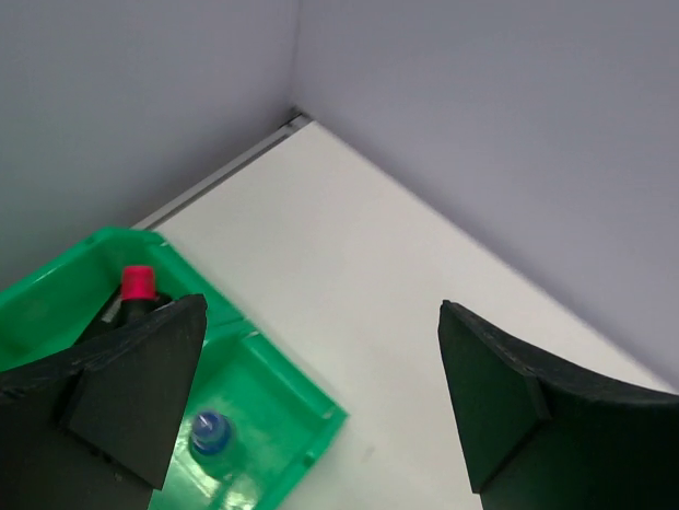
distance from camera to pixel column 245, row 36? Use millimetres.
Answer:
about 441 mm
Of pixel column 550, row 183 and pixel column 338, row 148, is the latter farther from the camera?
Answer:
yes
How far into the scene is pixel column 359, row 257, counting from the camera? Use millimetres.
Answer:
about 466 mm
